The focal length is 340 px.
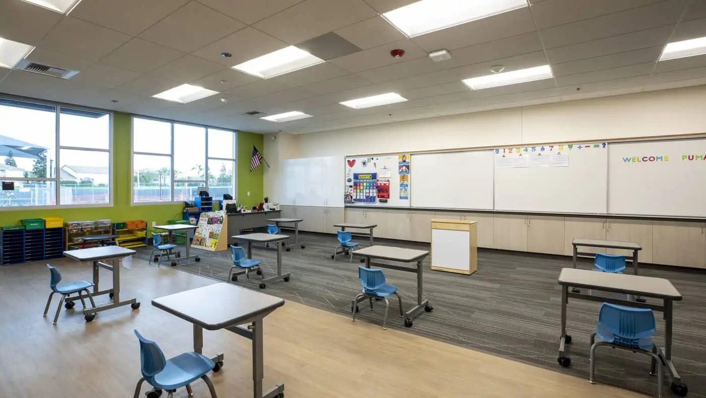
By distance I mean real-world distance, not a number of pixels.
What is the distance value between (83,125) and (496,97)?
9.37m

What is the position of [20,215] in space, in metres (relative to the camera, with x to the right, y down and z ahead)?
(-6.97, 0.35, 7.07)

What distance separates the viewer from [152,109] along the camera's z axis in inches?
317

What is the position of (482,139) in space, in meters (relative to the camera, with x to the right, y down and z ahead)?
(3.21, -1.47, 8.35)

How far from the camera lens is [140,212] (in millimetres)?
8805

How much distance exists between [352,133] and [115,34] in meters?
7.26

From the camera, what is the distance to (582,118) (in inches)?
284

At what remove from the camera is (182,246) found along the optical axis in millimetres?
8930

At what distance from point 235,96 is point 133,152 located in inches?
151

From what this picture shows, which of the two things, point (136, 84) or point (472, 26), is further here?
point (136, 84)

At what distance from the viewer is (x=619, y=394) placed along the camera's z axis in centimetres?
253

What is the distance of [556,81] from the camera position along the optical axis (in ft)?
19.4

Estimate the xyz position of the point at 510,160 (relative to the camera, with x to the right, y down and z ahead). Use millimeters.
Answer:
(3726, -900, 7961)

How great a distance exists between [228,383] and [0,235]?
7251 millimetres

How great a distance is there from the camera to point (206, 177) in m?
10.3

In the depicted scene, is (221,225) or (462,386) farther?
(221,225)

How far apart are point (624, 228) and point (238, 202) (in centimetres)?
1044

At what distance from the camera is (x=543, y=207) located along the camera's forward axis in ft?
24.9

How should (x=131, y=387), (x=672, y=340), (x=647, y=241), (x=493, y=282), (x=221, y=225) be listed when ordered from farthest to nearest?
1. (x=221, y=225)
2. (x=647, y=241)
3. (x=493, y=282)
4. (x=672, y=340)
5. (x=131, y=387)

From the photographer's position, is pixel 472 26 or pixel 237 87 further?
pixel 237 87

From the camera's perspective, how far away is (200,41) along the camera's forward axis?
13.9ft

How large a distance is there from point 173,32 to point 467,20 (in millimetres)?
3401

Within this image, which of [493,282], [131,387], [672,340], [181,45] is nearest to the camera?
[131,387]
